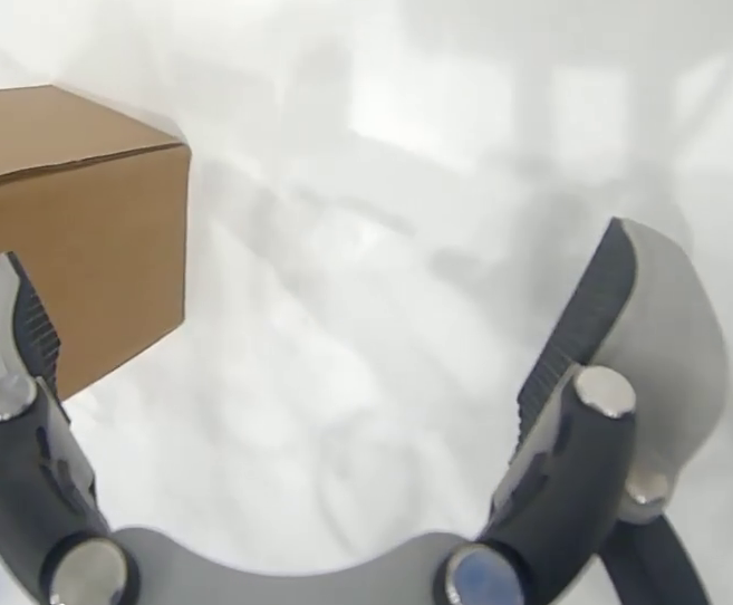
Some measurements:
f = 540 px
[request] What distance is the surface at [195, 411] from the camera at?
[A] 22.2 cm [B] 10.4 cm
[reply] A
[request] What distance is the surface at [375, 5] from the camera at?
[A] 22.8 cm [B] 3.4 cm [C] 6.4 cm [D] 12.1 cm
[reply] D
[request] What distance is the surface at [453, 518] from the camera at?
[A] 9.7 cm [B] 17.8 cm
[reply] B
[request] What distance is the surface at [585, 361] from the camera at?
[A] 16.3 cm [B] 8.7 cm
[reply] B
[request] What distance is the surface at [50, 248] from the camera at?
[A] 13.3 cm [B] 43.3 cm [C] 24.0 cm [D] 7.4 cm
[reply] A
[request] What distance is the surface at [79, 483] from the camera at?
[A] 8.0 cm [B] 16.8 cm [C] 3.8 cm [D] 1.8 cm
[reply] A
